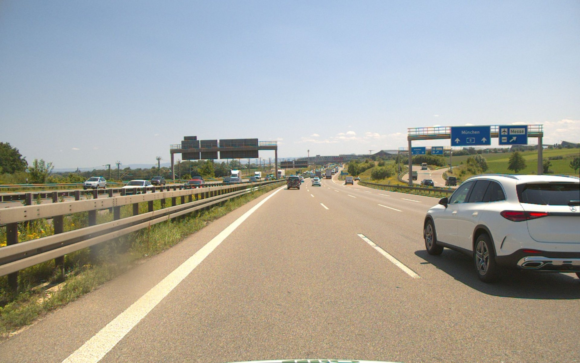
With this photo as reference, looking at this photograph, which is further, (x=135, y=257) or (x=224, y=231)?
(x=224, y=231)

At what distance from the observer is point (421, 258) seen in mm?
10066

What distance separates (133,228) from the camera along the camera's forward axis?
10.1 metres

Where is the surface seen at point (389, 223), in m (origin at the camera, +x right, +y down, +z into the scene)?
(3.48, 1.58, 17.95)

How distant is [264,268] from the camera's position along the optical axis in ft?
28.5

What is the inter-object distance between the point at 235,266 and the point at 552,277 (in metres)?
5.14

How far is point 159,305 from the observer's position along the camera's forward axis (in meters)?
6.00

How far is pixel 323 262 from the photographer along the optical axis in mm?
9277

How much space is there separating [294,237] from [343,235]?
149 centimetres

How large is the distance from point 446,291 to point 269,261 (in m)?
3.54

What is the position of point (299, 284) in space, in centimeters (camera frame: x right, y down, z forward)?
(7, 154, 745)

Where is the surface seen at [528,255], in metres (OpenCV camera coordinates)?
(3.03, 0.95, 6.32)

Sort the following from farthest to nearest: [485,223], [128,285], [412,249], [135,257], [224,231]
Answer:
[224,231], [412,249], [135,257], [485,223], [128,285]

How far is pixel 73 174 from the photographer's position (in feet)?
248

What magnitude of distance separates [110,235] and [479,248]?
251 inches

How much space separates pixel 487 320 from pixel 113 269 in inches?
215

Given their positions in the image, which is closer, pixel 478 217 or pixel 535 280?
pixel 535 280

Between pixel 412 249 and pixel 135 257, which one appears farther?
pixel 412 249

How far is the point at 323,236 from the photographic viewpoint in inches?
540

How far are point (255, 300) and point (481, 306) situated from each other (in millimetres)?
2877

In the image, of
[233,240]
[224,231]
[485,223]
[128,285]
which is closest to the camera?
[128,285]

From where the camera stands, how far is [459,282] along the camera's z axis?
24.8 ft

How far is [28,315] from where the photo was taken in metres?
5.14
